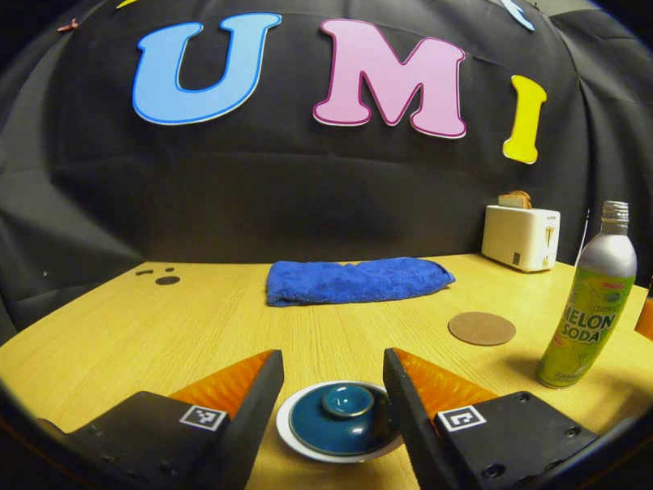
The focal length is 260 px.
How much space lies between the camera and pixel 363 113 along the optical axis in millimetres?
469

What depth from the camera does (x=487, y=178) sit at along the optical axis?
1.859 feet

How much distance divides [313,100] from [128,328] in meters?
0.56

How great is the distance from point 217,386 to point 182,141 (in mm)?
525

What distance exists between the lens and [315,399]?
12.3cm

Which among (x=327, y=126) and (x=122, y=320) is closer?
(x=122, y=320)

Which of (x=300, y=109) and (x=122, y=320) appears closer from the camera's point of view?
(x=122, y=320)

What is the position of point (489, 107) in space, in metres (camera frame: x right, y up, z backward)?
(0.419, 0.399, -0.481)

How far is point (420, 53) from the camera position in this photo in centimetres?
41.4

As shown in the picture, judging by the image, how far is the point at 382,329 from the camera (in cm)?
31.2

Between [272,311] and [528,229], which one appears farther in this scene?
[528,229]

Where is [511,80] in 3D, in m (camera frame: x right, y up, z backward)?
(0.524, 0.525, -0.446)

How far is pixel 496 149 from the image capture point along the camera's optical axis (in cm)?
53.2

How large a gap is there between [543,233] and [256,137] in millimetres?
677

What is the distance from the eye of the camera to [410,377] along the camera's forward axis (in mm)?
110

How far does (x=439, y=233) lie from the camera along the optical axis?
2.033 feet

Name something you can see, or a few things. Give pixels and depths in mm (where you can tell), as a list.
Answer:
- teacup [340,425]: 103 mm
- white toaster [520,235]: 492 mm
- round brown coaster [482,328]: 280 mm
- folded blue towel [355,279]: 443 mm
- bottle [587,307]
- wooden desk [205,326]: 308 mm

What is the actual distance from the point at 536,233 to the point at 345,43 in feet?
2.10
